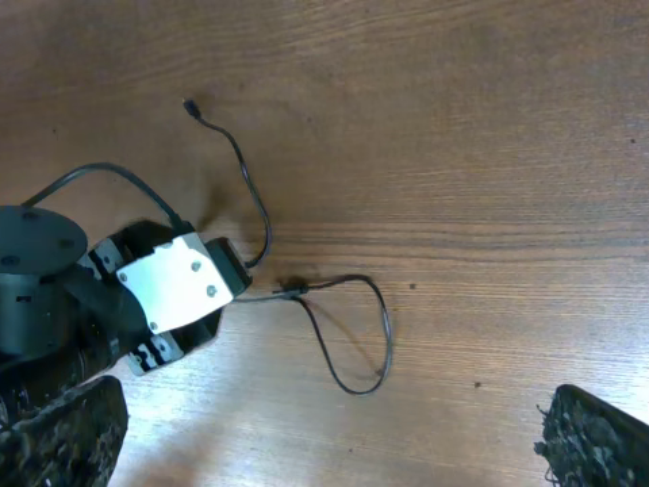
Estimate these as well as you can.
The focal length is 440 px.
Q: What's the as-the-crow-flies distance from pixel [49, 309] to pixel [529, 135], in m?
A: About 0.306 m, straight-line.
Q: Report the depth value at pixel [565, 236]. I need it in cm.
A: Approximately 29.8 cm.
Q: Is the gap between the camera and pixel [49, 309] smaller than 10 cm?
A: Nope
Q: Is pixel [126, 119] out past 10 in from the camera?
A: Yep
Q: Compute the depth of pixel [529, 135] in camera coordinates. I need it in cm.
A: Roughly 29.6 cm from the viewpoint.
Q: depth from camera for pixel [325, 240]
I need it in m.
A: 0.370 m or so.
